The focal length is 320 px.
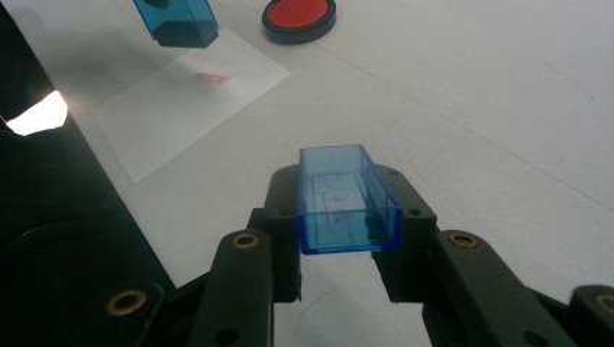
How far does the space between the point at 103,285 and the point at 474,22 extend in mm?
328

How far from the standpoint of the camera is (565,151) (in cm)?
18.7

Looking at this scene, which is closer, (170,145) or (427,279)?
(427,279)

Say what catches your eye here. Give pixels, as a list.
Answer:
- clear blue stamp cap [346, 200]

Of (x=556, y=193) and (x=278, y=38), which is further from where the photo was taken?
(x=278, y=38)

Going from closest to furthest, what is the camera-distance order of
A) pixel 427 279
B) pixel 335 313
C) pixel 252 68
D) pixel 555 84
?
pixel 427 279
pixel 335 313
pixel 555 84
pixel 252 68

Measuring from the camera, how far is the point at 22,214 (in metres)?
0.20

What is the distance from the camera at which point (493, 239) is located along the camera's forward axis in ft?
0.55

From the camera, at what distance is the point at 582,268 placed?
153 millimetres

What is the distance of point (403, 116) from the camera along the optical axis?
220mm

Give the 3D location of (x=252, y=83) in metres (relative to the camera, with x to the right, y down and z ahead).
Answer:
(-0.045, -0.075, 0.262)

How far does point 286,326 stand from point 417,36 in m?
0.24

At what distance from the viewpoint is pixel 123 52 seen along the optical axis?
0.32 metres

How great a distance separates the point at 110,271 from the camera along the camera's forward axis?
0.609 feet

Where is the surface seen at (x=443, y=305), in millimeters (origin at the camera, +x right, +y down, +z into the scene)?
(29, 28, 67)

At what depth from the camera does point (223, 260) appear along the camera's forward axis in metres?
0.07

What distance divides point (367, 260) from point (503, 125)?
0.13 m

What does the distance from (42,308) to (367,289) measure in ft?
0.56
